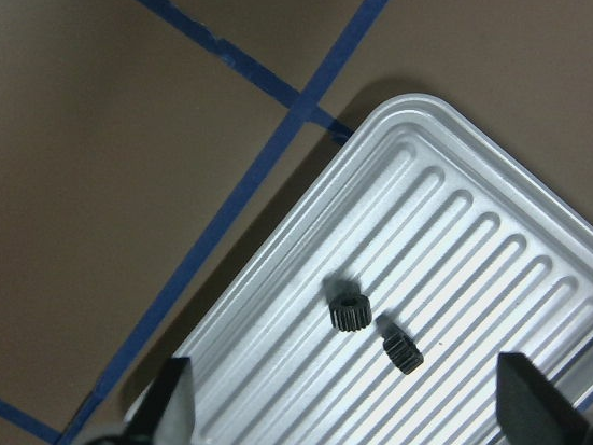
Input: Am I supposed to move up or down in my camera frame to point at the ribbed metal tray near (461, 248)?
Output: up
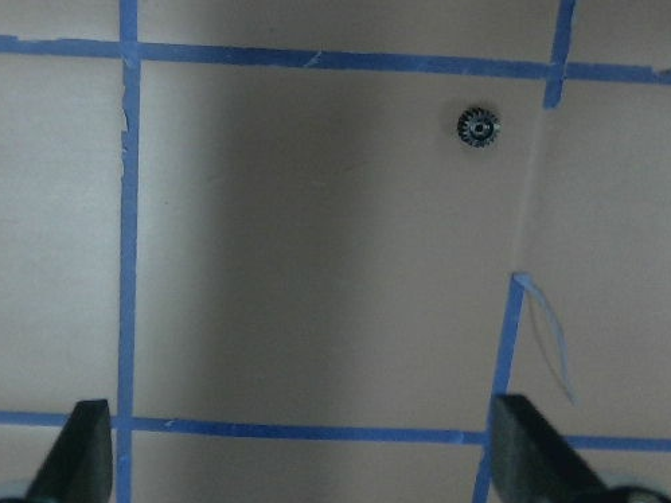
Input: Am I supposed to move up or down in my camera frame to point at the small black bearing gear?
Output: up
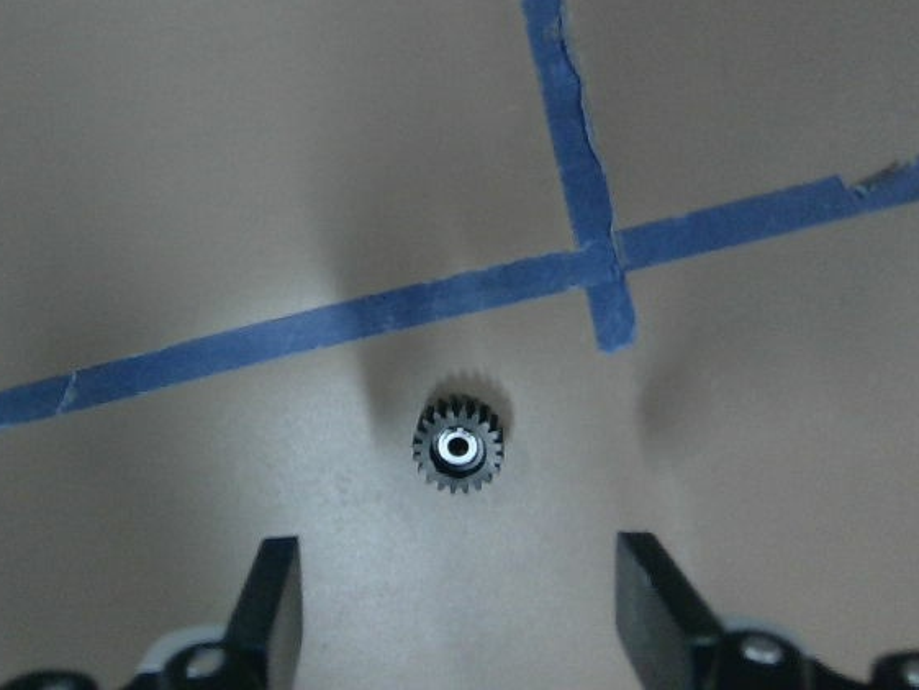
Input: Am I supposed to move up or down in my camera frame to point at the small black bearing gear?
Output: up
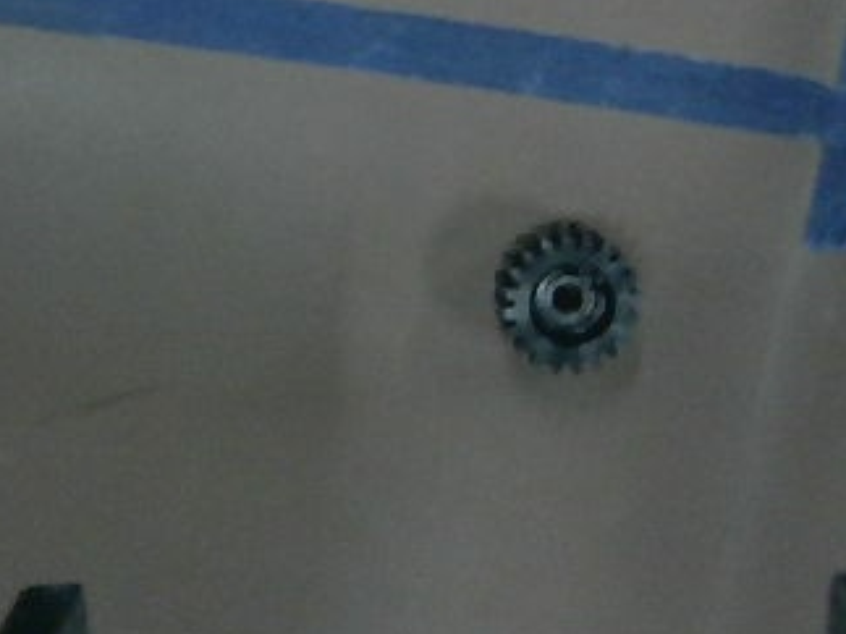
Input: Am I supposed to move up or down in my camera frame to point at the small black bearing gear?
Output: up
